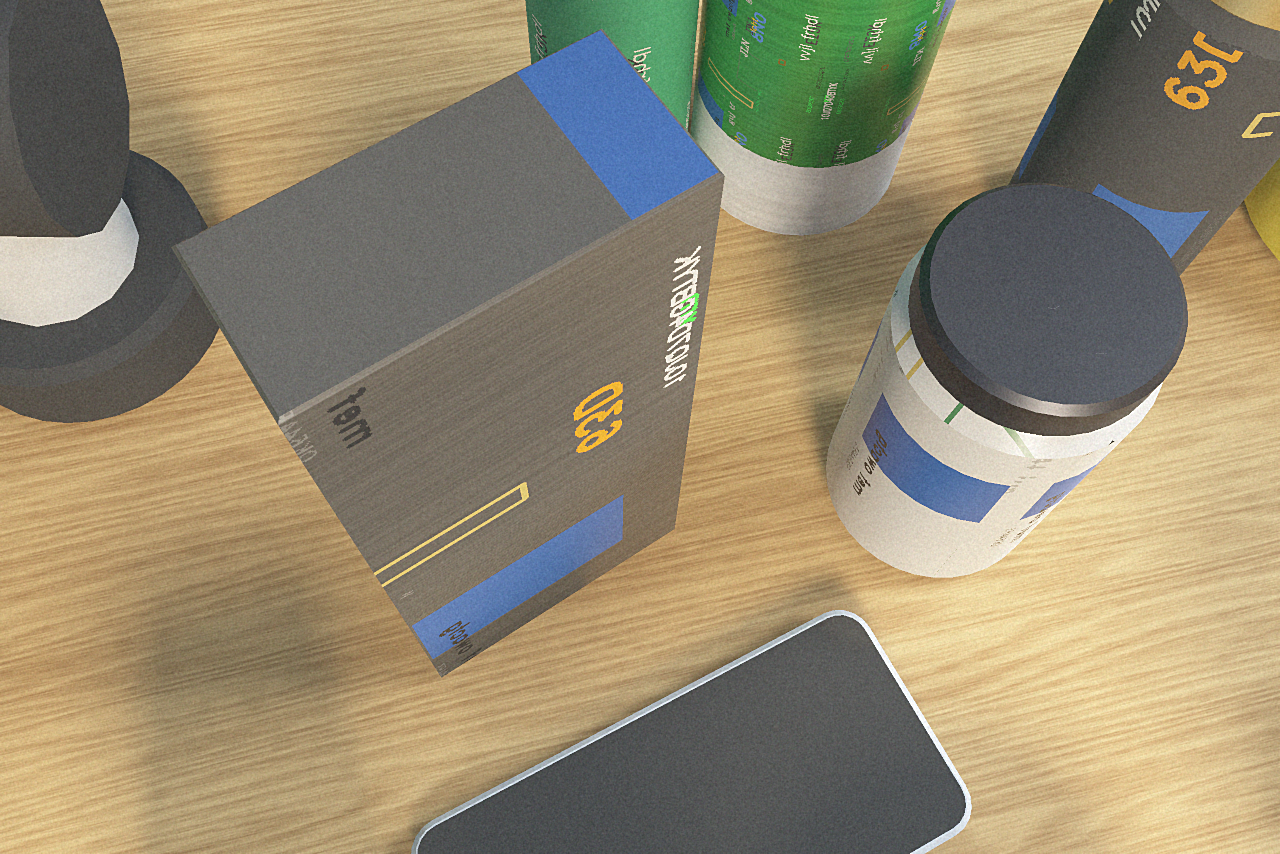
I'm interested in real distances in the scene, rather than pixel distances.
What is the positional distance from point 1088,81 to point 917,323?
4.69 inches

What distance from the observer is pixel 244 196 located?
424mm

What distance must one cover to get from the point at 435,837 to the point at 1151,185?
27.7 centimetres

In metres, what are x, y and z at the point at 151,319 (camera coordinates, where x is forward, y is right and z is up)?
(0.365, -0.150, 0.033)

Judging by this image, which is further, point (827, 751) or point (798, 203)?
point (798, 203)

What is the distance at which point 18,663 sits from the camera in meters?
0.36

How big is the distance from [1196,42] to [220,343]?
12.09 inches

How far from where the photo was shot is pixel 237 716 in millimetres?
351

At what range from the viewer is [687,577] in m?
0.37

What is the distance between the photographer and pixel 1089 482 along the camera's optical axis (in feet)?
1.27

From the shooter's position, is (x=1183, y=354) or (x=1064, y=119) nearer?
(x=1064, y=119)

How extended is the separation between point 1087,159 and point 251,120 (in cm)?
29.1

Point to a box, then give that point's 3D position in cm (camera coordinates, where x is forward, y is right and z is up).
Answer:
(485, 337), at (20.0, -2.6, 1.5)

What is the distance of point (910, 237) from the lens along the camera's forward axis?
1.387 ft

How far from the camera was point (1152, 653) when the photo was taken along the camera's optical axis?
0.36 m

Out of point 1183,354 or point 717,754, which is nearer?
point 717,754

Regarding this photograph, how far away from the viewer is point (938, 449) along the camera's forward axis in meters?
0.29

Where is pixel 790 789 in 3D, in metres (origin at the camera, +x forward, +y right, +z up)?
(0.338, 0.043, -0.103)
